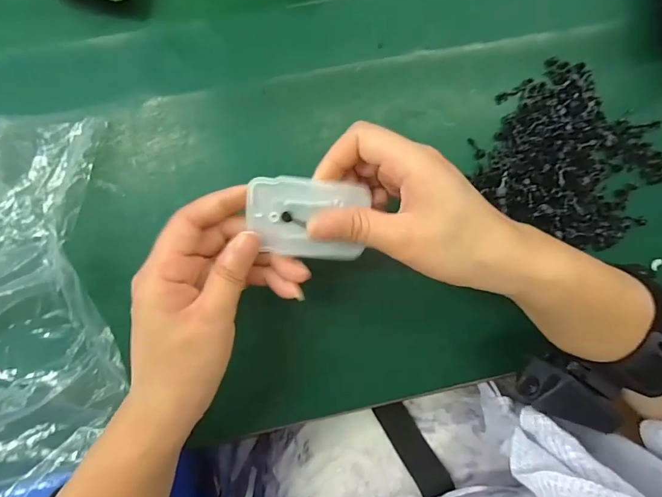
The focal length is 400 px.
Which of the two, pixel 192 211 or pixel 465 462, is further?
pixel 465 462

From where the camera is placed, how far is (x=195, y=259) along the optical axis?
8.74 inches

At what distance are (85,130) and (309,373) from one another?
0.773 feet

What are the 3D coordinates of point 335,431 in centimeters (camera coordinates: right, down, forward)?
(0.4, 14.4, 33.2)

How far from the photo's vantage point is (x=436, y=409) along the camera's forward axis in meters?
0.321

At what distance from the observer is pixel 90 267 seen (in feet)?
0.901

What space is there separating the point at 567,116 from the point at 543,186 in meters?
0.056

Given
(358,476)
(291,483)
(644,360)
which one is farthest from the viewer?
(291,483)

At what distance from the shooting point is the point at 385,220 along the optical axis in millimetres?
212

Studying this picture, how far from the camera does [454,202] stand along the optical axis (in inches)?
7.88

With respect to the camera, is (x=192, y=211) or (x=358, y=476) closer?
(x=192, y=211)

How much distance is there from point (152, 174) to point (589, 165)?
32.2 centimetres

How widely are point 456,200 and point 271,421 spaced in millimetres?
207

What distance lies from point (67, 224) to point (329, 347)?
0.200 metres

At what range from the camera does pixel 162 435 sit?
207mm

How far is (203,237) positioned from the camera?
0.733ft

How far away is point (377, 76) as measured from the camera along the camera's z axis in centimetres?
28.5

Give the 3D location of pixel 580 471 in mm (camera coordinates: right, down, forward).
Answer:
(131, 116, 222)

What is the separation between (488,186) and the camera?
29.4cm

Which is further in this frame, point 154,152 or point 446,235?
point 154,152

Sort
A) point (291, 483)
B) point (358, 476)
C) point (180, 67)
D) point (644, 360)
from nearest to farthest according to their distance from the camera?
point (644, 360) < point (180, 67) < point (358, 476) < point (291, 483)

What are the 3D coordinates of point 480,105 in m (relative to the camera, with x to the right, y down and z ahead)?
(0.113, -0.109, 0.297)

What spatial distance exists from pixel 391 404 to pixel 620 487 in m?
0.149
